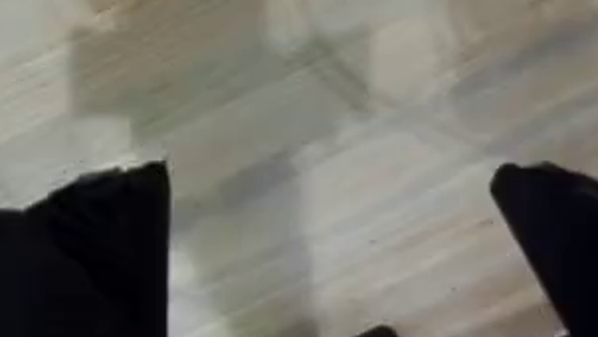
What's the camera's distance to point (260, 242)? I need it in inches. Answer in a sentence.
Answer: I'd say 20.2 inches.
What depth would a depth sensor at the camera report for point (177, 119)? I need it in inches. Answer in a sentence.
Answer: I'd say 18.8 inches.
Point (179, 272) — depth? I need it in inches. Tell me briefly.
Answer: Roughly 19.8 inches.
Point (76, 163) is how far from the camera? I need it in inches. Answer in a sentence.
Answer: It's roughly 18.5 inches from the lens.
